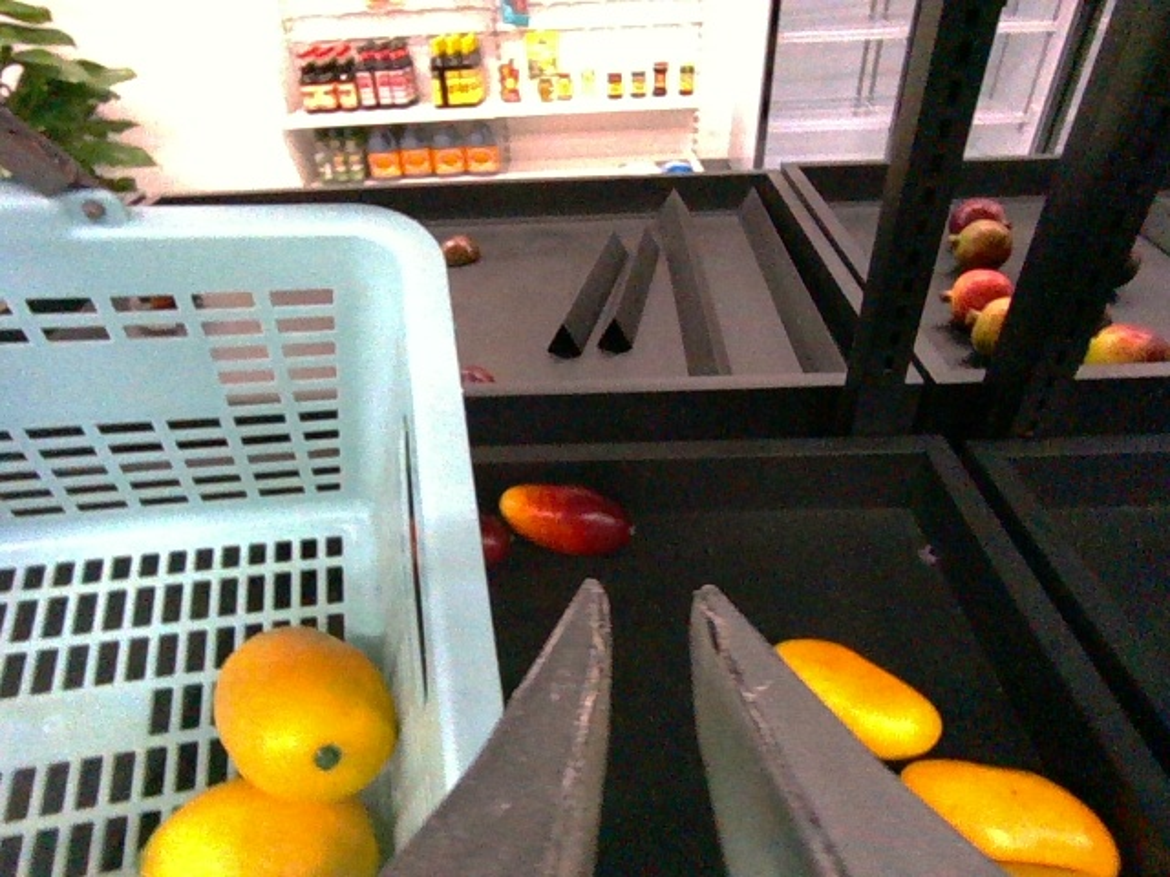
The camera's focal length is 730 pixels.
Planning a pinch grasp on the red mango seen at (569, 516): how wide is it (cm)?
6.4 cm wide.
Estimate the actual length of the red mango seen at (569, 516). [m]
It measures roughly 0.121 m.
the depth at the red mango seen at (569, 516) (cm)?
The depth is 66.4 cm.
